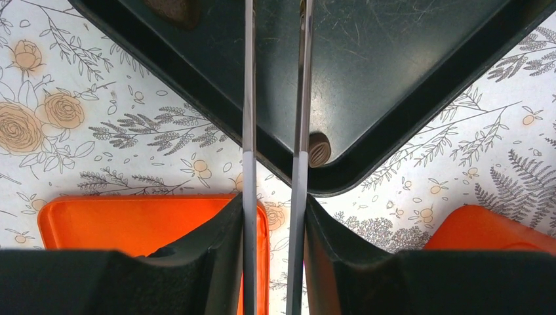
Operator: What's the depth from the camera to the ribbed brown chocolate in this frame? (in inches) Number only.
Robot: 8.3
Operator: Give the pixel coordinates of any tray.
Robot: <393, 52>
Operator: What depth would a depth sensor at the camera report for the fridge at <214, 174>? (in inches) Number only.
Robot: not visible
